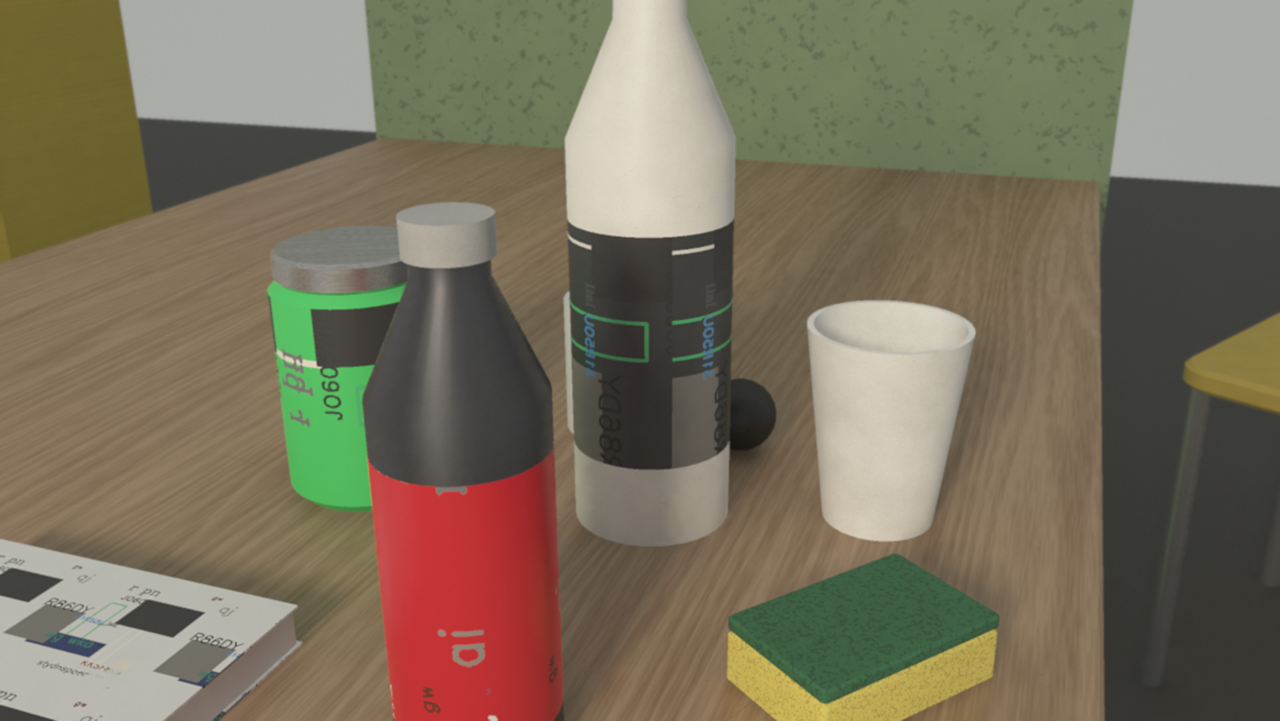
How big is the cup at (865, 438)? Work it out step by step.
Physical size ~ 11.6 cm
Edge pixels: (844, 532), (897, 301)
Size in the image = sqrt((897 - 844)**2 + (532 - 301)**2) = 237 px
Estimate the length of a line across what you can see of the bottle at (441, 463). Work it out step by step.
Physical size ~ 5.9 cm
Edge pixels: (368, 467), (554, 459)
Size in the image = sqrt((554 - 368)**2 + (467 - 459)**2) = 186 px
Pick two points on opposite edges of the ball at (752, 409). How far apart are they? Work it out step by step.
Physical size ~ 3.6 cm
Edge pixels: (752, 381), (752, 447)
Size in the image = 447 - 381 = 66 px
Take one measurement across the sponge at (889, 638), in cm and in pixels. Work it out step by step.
Physical size ~ 9.8 cm
Edge pixels: (746, 693), (982, 604)
Size in the image = sqrt((982 - 746)**2 + (693 - 604)**2) = 252 px
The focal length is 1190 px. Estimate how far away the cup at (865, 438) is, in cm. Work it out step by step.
Depth = focal length * physical size / size in the image = 1190 * 11.6 / 237 = 58.2 cm
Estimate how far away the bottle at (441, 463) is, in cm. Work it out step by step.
Depth = focal length * physical size / size in the image = 1190 * 5.9 / 186 = 37.7 cm
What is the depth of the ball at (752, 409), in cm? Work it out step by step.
Depth = focal length * physical size / size in the image = 1190 * 3.6 / 66 = 64.9 cm
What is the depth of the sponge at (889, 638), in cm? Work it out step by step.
Depth = focal length * physical size / size in the image = 1190 * 9.8 / 252 = 46.3 cm
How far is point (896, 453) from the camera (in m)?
0.541
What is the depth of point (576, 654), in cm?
48.0
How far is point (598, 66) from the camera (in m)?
0.509
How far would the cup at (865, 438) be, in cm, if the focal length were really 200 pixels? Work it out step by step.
Depth = focal length * physical size / size in the image = 200 * 11.6 / 237 = 9.8 cm
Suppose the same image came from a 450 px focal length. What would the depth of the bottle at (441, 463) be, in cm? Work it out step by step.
Depth = focal length * physical size / size in the image = 450 * 5.9 / 186 = 14.3 cm
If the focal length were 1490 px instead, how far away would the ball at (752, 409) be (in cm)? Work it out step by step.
Depth = focal length * physical size / size in the image = 1490 * 3.6 / 66 = 81.3 cm
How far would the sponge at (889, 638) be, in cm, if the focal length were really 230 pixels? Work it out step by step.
Depth = focal length * physical size / size in the image = 230 * 9.8 / 252 = 8.9 cm
